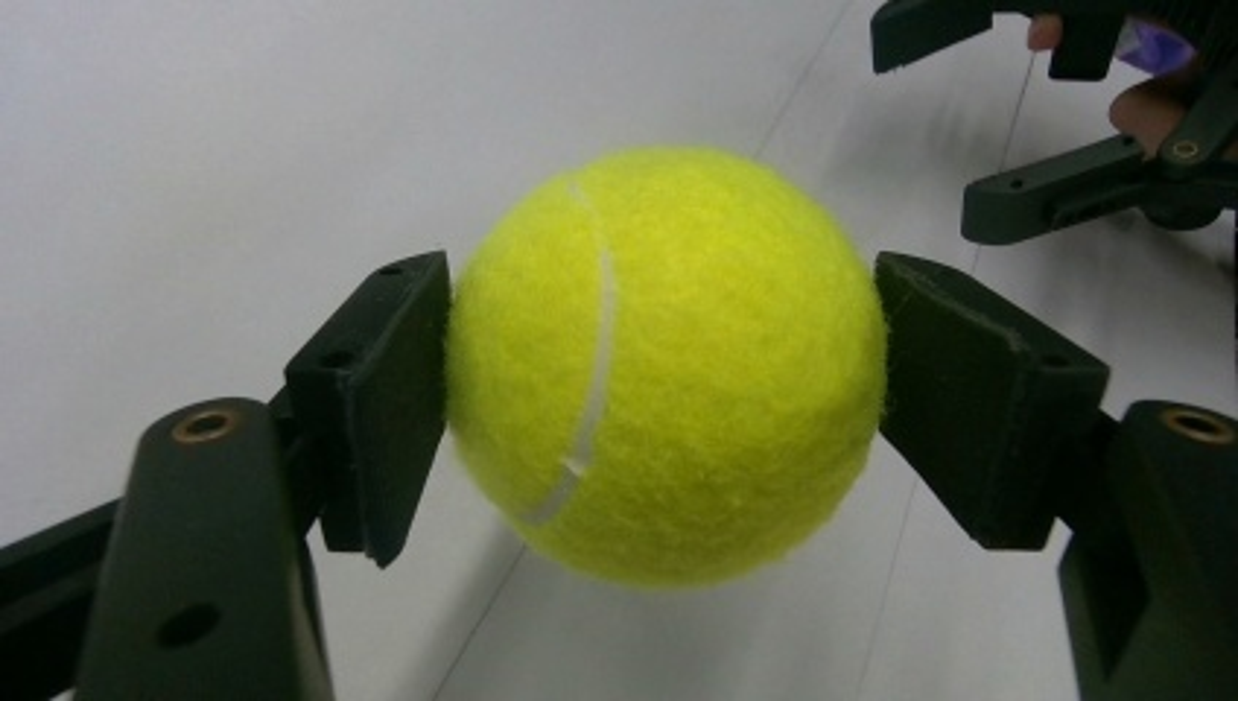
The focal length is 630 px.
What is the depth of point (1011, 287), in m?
0.244
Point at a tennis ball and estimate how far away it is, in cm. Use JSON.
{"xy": [667, 328], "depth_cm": 8.0}
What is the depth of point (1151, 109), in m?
0.176
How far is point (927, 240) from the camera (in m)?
0.247
